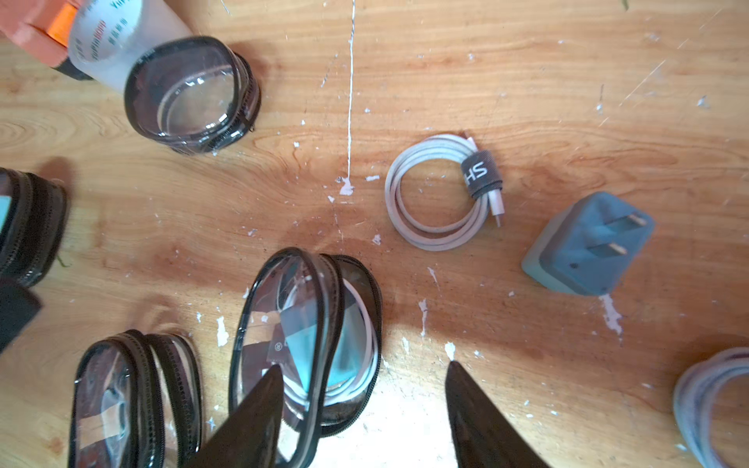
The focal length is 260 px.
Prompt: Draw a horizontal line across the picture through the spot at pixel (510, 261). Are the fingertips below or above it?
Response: below

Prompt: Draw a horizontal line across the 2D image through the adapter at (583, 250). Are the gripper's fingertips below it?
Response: yes

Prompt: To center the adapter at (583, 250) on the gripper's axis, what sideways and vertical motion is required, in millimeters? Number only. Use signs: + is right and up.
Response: [+96, +27]

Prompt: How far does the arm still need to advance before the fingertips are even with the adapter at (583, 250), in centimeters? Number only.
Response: 3.9

